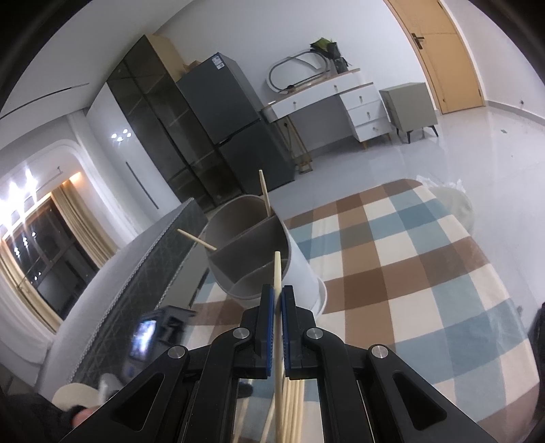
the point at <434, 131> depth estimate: 1.21 meters
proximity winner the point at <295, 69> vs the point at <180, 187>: the point at <295, 69>
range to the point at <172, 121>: 1.66 meters
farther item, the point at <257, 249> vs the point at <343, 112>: the point at <343, 112>
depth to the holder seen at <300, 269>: 0.25 meters
